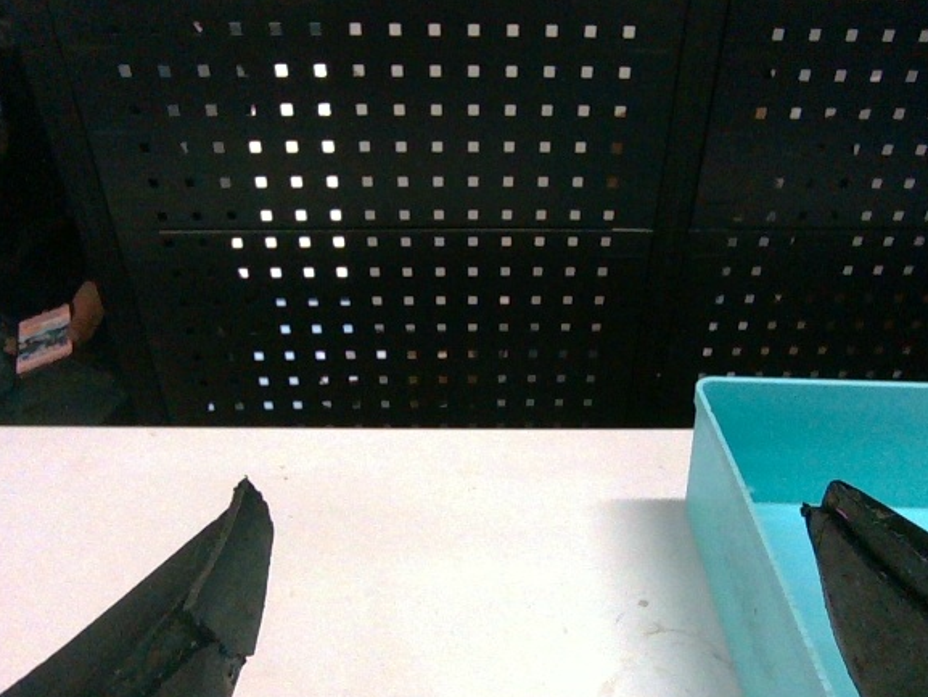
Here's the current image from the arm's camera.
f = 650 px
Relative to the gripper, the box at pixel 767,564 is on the right.
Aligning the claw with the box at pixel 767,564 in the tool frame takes 11.9 centimeters to the right and 15.6 centimeters down.
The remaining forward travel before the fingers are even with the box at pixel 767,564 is 13.5 centimeters.
